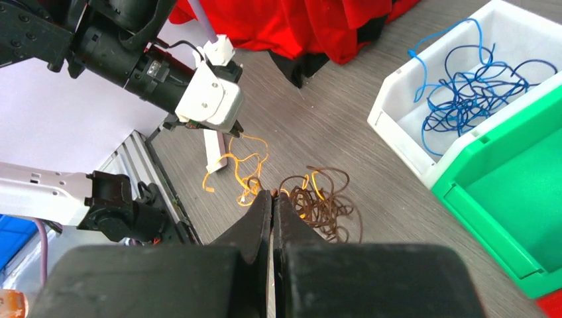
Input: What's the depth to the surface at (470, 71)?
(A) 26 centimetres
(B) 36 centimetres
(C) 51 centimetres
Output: (B)
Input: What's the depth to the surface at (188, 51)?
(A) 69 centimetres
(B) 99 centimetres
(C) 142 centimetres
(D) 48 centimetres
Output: (A)
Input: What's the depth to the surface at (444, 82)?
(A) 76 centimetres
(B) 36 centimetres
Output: (B)
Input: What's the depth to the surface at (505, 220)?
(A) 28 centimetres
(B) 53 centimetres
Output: (A)
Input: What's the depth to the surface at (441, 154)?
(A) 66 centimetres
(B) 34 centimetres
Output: (B)
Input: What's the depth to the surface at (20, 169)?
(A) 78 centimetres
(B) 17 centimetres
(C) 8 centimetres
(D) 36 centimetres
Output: (D)
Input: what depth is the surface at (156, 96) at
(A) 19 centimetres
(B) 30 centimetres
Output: (B)
